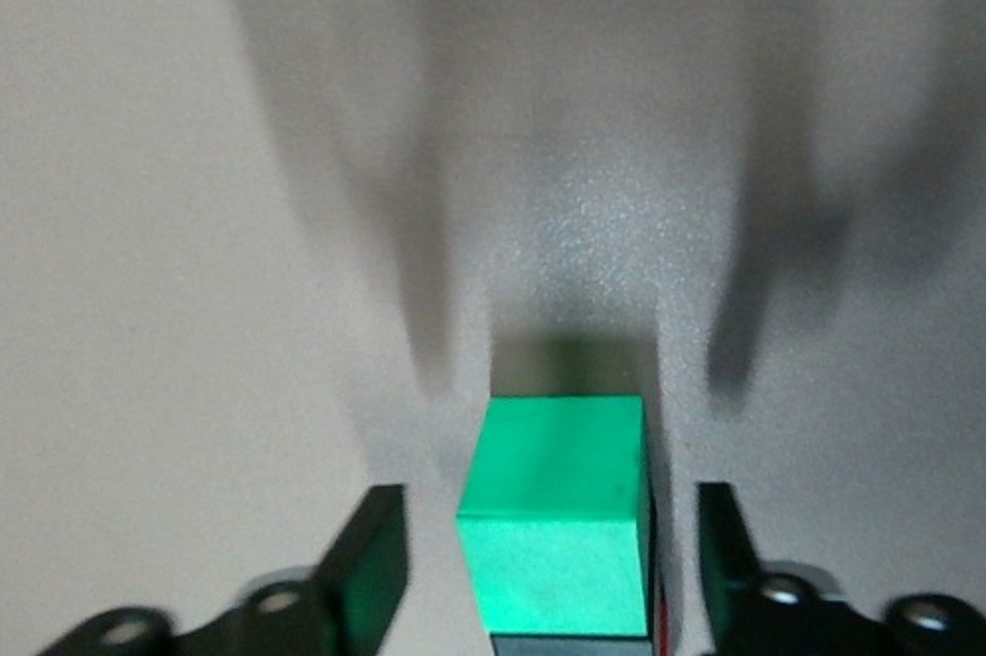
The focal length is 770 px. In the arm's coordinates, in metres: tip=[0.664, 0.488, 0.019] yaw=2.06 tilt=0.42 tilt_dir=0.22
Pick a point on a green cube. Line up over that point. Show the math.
Green cube: pixel (554, 504)
Where the gripper would land: (551, 514)
Offset right in the picture ≈ 0.003 m
Offset up in the picture ≈ 0.016 m
Picture right, in the arm's axes = (cos(yaw), sin(yaw)) = (cos(2.06), sin(2.06)) = (-0.470, 0.883)
Picture up, in the arm's axes = (-sin(yaw), cos(yaw)) = (-0.883, -0.470)
Move = offset right × picture right + offset up × picture up = 0.003 × (-0.470, 0.883) + 0.016 × (-0.883, -0.470) = (-0.016, -0.005) m
Goal = tip + move = (0.664, 0.488) + (-0.016, -0.005) = (0.648, 0.483) m
Distance to move = √((-0.016)² + (-0.005)²) = 0.017 m
Lined up already (within 0.02 m)? 0.017 < 0.02, so yes
